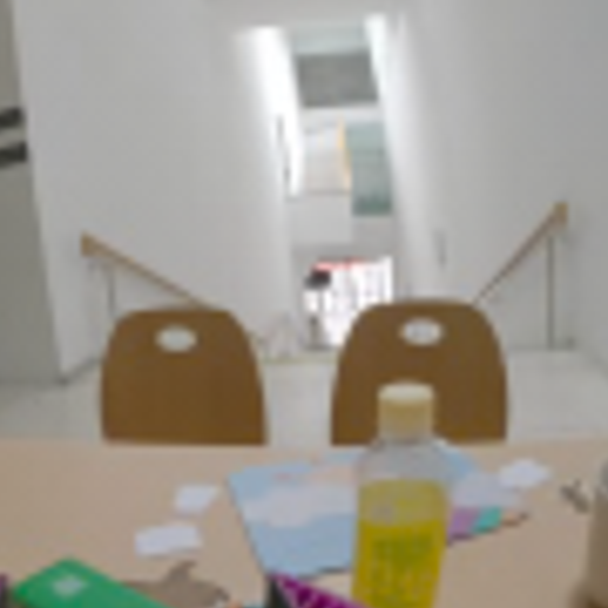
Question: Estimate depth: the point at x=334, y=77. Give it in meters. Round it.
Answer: 8.20 m

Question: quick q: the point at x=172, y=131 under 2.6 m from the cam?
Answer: no

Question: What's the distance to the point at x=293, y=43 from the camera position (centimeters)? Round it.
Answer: 809 cm

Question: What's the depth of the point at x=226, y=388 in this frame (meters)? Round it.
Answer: 1.16 m

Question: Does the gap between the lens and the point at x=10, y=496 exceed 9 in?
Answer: yes

